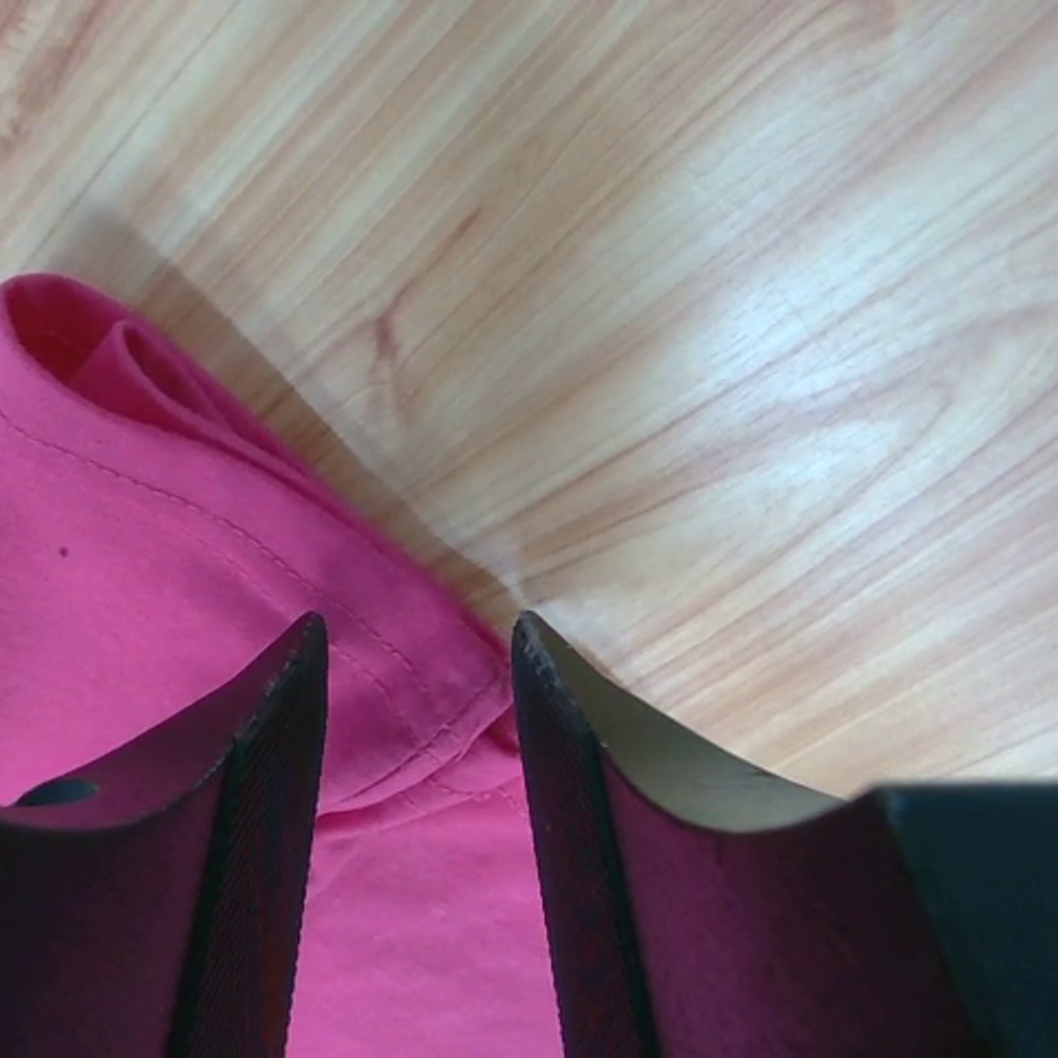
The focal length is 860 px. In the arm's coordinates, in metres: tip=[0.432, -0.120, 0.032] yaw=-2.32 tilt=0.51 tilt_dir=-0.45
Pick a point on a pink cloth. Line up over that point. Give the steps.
Pink cloth: at (115, 538)
Going straight down, the gripper lands at: (423, 633)
Offset right in the picture: about -0.055 m
Offset up in the picture: about 0.015 m
Picture right, in the arm's axes = (cos(yaw), sin(yaw)) = (cos(-2.32), sin(-2.32)) = (-0.681, -0.732)
Picture up, in the arm's axes = (-sin(yaw), cos(yaw)) = (0.732, -0.681)
Move = offset right * picture right + offset up * picture up = -0.055 * (-0.681, -0.732) + 0.015 * (0.732, -0.681) = (0.048, 0.030) m
Goal = tip + move = (0.432, -0.120) + (0.048, 0.030) = (0.480, -0.090) m
Distance to move = sqrt(0.048^2 + 0.030^2) = 0.057 m
Lined up already (within 0.02 m)? 0.057 >= 0.02, so no
